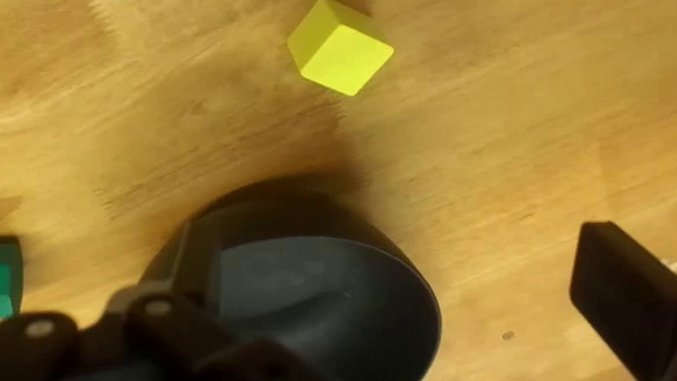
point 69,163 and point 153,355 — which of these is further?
point 69,163

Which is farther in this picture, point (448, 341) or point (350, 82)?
point (448, 341)

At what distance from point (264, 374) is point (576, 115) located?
1.091 feet

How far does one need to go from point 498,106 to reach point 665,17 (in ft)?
0.310

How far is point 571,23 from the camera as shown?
0.348 metres

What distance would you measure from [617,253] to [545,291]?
33.7 cm

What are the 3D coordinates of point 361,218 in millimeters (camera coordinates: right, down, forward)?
(12, 14, 352)

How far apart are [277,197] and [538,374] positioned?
0.971 ft

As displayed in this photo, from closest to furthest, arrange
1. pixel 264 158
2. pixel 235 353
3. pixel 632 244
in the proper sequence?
1. pixel 235 353
2. pixel 632 244
3. pixel 264 158

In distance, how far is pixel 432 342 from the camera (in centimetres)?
37.6

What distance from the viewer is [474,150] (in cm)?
38.1

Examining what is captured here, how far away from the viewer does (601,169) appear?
41.3cm

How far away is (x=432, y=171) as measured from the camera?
38.3 centimetres

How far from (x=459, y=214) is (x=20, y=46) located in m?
0.261

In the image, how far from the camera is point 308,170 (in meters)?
0.361

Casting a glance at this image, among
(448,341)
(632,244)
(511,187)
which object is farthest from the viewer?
(448,341)

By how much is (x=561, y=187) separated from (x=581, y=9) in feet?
0.376

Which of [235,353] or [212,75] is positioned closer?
[235,353]

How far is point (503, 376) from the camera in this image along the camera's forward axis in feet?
1.719

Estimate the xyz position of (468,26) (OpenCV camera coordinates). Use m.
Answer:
(0.063, -0.081, 0.333)

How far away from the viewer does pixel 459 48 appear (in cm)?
33.9

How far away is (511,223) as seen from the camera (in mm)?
423

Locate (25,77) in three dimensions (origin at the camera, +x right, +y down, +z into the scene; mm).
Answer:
(-143, -52, 289)
